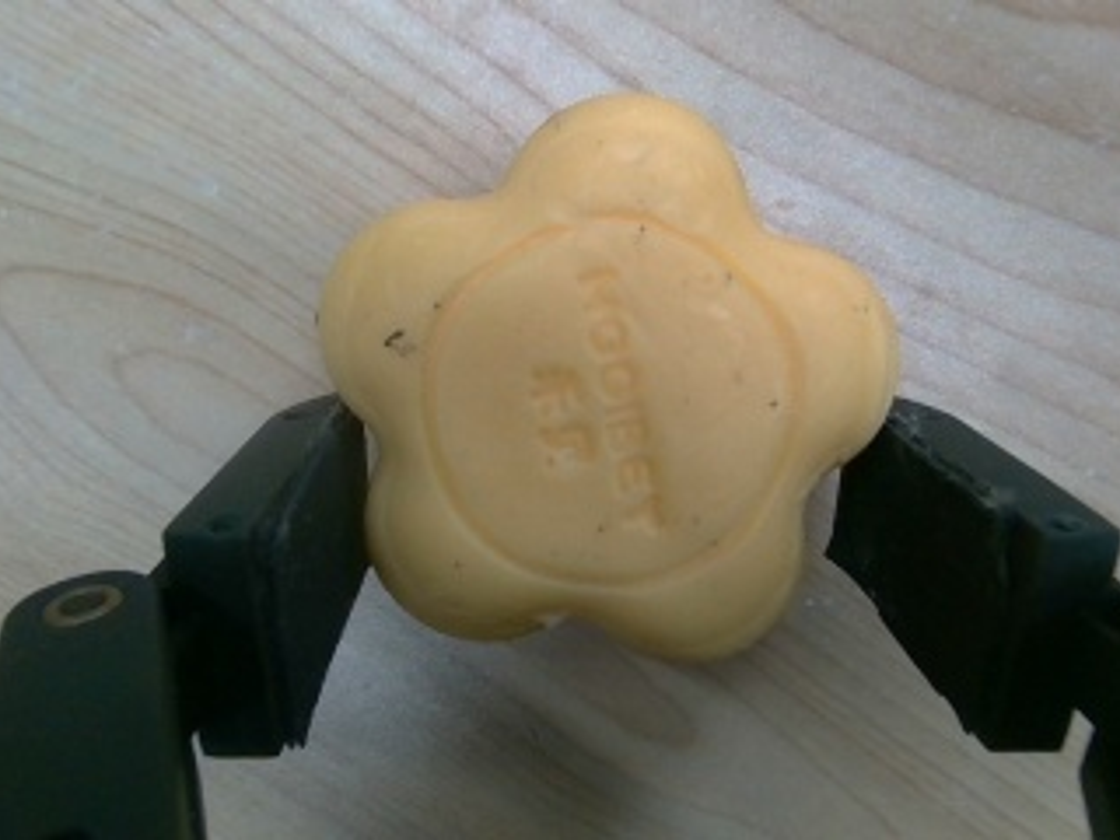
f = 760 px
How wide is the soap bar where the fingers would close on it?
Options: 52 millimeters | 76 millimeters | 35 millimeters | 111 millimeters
52 millimeters
